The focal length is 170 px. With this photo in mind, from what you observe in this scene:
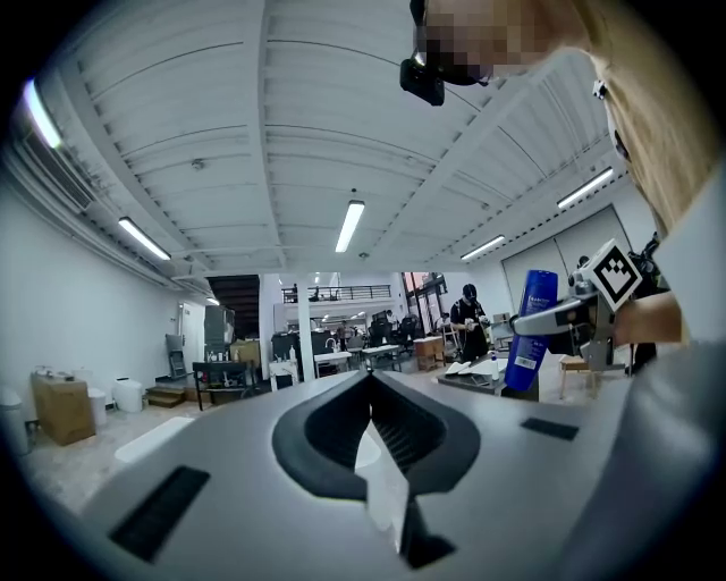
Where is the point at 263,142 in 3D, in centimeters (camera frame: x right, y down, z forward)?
(-89.6, -128.2, 109.4)

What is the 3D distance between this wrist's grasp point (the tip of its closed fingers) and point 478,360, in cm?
160.9

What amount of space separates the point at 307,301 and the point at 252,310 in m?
2.042

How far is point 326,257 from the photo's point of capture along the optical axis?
12.189 feet

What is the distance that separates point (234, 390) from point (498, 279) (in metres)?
6.942

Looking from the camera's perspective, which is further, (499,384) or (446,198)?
(446,198)

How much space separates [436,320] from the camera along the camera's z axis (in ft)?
17.561

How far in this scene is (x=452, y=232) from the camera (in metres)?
3.270

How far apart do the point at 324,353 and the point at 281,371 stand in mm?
1012

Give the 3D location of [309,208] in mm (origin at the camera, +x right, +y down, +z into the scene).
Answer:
(-785, -1107, 2167)

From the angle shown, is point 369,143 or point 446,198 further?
point 446,198

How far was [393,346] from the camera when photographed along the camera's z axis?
144.59 inches

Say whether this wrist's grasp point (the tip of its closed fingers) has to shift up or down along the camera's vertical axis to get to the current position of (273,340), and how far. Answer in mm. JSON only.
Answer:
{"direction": "down", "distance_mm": 1018}

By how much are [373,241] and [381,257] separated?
688 millimetres

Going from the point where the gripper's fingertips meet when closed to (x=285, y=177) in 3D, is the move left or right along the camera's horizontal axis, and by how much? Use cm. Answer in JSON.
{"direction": "left", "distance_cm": 90.7}

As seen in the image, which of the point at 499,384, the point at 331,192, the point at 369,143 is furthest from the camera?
the point at 331,192

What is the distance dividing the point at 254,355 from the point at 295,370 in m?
1.011

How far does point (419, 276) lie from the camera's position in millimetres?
5697

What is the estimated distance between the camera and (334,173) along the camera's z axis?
5.528 ft

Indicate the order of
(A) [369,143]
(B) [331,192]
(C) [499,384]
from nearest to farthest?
(C) [499,384] < (A) [369,143] < (B) [331,192]

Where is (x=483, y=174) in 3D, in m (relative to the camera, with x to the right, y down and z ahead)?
(1.570, -1.536, 1.778)

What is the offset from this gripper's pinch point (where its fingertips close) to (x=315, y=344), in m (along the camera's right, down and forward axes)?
(-1.052, 1.103, 3.278)

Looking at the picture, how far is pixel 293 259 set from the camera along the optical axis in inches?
140.13

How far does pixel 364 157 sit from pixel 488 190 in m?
1.930

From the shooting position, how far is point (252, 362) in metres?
2.763

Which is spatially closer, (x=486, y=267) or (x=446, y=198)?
(x=446, y=198)

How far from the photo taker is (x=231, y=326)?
325.2 centimetres
